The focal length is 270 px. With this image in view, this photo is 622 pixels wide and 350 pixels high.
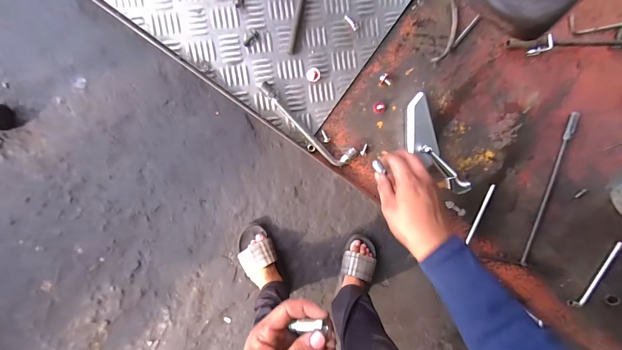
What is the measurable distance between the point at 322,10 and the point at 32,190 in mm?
968

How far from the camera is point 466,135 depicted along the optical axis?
46.7 cm

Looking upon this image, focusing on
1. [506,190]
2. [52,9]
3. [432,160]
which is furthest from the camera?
[52,9]

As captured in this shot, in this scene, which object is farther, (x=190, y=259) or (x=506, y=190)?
(x=190, y=259)

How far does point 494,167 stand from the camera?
478 millimetres

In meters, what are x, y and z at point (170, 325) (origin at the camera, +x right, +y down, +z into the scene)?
(-0.456, 0.489, 0.877)

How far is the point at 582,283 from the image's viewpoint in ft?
1.72

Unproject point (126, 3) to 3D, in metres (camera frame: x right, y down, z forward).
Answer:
(-0.262, -0.243, 0.382)

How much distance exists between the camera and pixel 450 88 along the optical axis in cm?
45.5

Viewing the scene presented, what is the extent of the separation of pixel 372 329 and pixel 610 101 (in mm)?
712

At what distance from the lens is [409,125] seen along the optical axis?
43.9 centimetres

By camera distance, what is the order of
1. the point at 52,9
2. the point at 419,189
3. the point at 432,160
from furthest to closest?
the point at 52,9 → the point at 432,160 → the point at 419,189

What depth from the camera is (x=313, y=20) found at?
413mm

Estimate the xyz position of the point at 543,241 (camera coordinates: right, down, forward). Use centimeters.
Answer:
(43.7, 12.5, 50.7)

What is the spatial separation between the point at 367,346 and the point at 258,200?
1.670 ft

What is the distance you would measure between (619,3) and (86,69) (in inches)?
47.86

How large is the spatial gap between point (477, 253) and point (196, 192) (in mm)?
758

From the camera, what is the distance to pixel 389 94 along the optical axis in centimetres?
44.2

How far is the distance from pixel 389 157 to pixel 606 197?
465 mm

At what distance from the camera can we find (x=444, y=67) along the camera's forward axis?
0.45 metres

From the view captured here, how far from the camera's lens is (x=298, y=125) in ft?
1.41

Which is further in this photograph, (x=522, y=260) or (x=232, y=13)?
(x=522, y=260)

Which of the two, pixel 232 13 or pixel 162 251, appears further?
pixel 162 251
